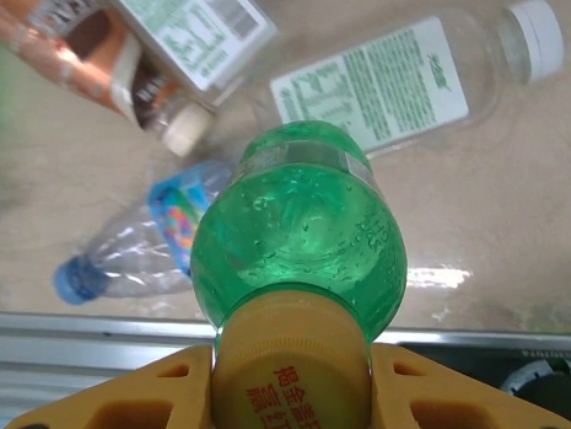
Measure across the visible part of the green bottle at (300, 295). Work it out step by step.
Actual size ~ 5.2 cm
Edge pixels: (203, 310), (405, 280)
Size in pixels = sqrt((405 - 203)**2 + (310 - 280)**2) = 204 px
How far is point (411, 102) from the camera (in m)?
0.25
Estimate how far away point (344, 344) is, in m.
0.08
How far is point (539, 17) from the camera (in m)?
0.23
